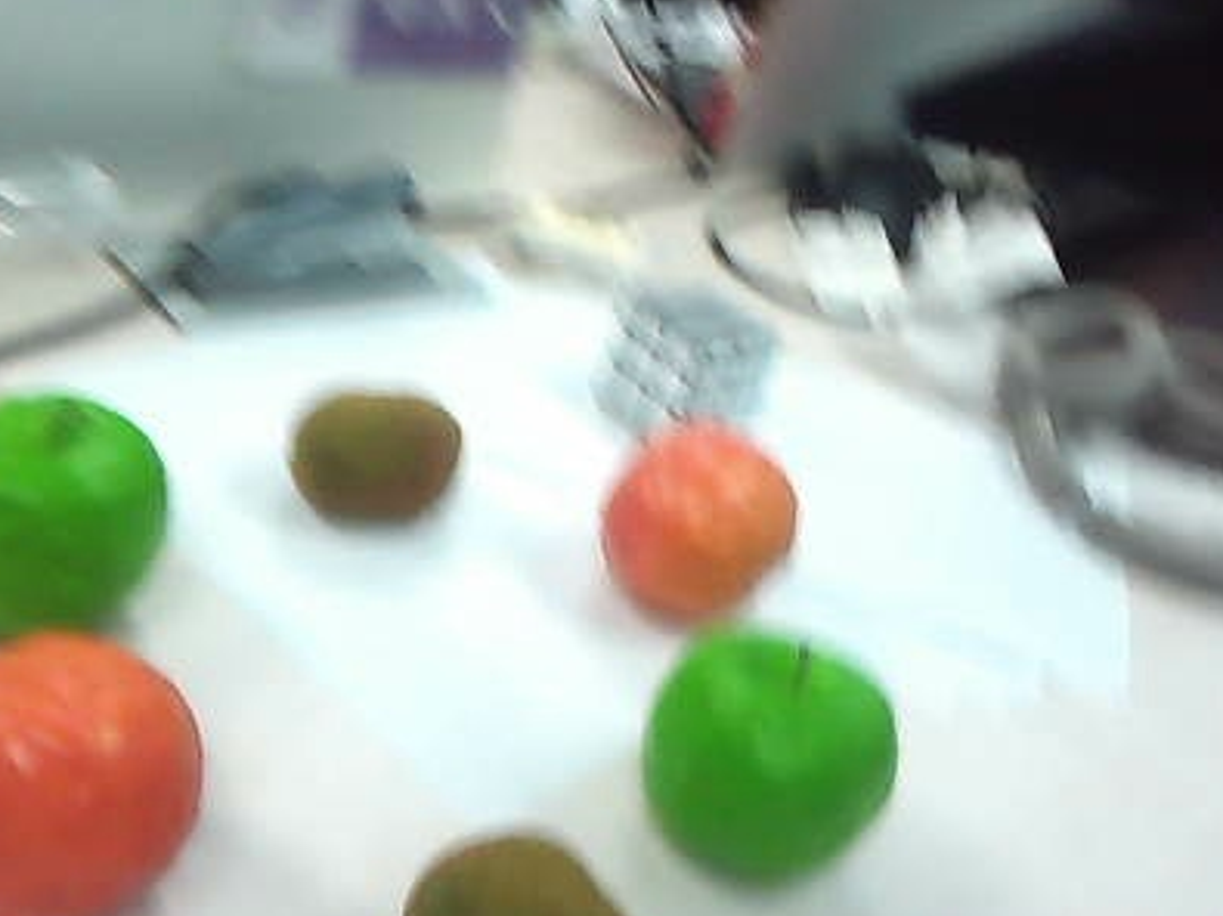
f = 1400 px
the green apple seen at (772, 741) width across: 7.3 centimetres.
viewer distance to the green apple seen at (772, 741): 40.7 centimetres.
